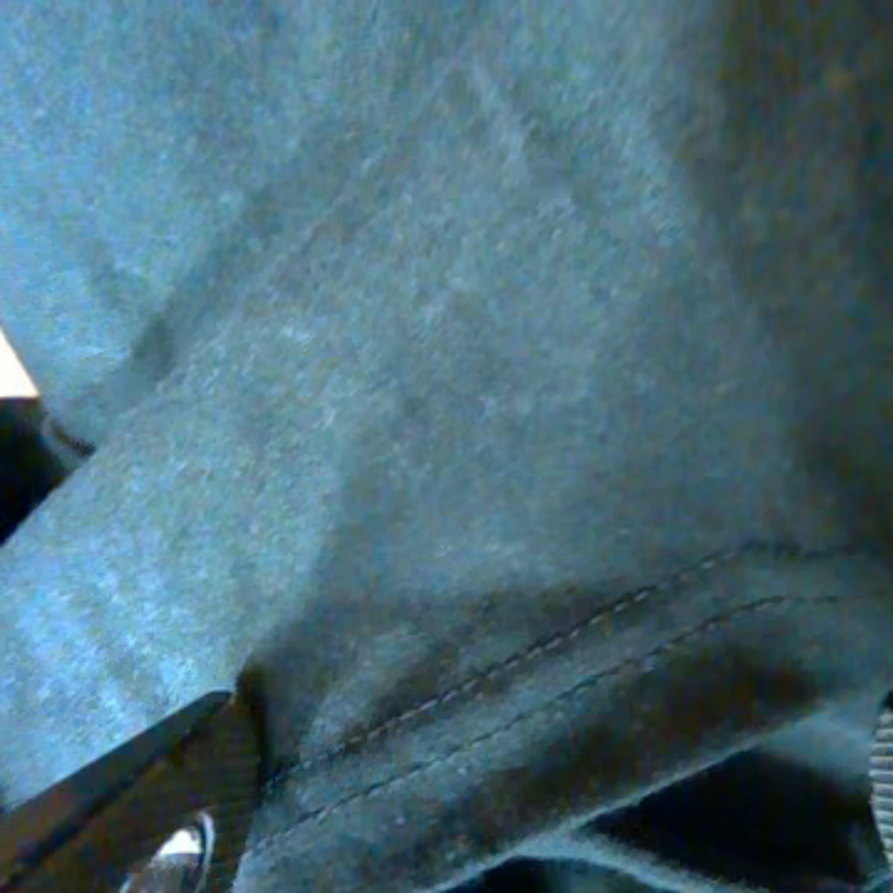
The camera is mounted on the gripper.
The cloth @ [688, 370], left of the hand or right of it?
right
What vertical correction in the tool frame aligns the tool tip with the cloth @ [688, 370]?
up: 1.8in
